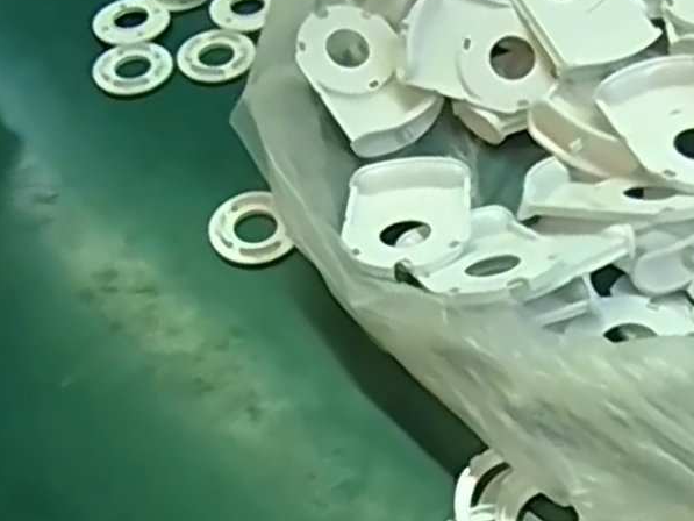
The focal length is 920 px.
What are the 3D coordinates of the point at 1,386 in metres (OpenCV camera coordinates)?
(-0.149, 0.054, 0.396)

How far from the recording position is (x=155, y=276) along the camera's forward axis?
1.433 ft

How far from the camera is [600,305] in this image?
387 millimetres

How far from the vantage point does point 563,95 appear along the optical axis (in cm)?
46.5

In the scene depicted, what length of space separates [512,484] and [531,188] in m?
0.136

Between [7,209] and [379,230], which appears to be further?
[7,209]

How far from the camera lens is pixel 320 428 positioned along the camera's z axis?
0.384 m

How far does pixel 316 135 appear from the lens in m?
0.482

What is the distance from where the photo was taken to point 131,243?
449 mm

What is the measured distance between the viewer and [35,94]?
0.527m

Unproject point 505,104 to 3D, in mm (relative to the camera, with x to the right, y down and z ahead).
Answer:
(81, -80, 468)

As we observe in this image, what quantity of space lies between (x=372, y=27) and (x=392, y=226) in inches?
5.43

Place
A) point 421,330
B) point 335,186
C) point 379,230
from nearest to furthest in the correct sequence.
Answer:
point 421,330 < point 379,230 < point 335,186

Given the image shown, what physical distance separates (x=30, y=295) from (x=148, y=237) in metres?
0.061

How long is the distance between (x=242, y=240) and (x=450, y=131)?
0.427ft

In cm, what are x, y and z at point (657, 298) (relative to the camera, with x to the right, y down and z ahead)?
(13.5, 1.6, 39.9)

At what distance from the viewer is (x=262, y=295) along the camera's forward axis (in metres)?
0.427

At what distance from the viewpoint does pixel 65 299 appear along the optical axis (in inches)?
16.77

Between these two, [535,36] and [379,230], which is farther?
[535,36]

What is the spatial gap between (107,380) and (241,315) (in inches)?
2.56

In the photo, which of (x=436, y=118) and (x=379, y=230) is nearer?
(x=379, y=230)

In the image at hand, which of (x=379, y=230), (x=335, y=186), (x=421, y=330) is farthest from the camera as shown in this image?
(x=335, y=186)

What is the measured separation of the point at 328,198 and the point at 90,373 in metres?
0.139
